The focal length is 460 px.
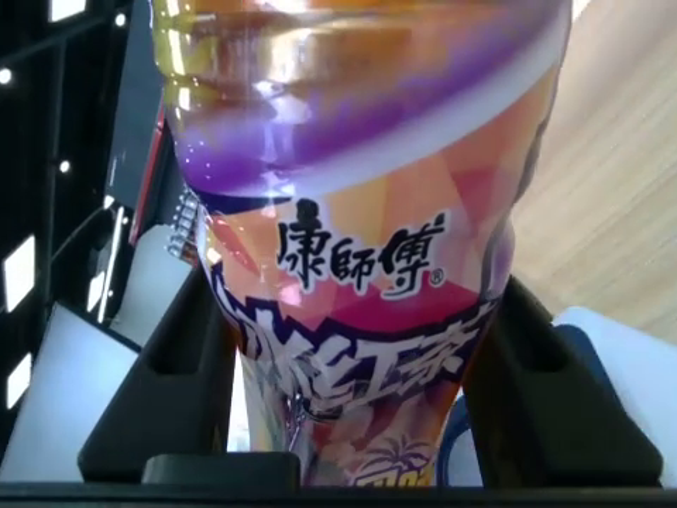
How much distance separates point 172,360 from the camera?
0.086m

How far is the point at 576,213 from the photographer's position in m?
0.300

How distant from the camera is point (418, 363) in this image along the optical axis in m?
0.085

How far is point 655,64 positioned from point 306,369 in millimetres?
313

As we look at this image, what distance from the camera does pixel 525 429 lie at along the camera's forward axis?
0.077 meters

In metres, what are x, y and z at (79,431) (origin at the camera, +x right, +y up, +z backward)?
(-0.421, -0.288, -0.728)

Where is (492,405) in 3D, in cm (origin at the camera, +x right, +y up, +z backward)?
(2.9, -2.9, -9.1)

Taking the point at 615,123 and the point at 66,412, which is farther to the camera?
the point at 66,412

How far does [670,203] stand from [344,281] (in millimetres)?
228

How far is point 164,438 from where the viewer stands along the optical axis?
70 millimetres

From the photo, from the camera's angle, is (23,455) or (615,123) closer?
(615,123)

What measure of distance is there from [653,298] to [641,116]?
0.122m

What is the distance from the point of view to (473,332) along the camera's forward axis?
8.7 cm

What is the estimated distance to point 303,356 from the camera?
0.081m

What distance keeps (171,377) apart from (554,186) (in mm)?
320

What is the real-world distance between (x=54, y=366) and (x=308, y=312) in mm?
773

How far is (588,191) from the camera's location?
0.298 meters

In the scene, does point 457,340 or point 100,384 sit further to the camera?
point 100,384

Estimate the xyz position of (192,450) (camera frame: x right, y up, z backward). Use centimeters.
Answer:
(-2.2, -2.9, -6.8)

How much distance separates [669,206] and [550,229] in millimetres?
85

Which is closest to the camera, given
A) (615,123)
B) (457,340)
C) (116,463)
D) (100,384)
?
(116,463)

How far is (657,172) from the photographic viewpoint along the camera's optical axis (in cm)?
25.1

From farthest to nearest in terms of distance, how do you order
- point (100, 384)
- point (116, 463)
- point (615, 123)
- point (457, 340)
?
1. point (100, 384)
2. point (615, 123)
3. point (457, 340)
4. point (116, 463)
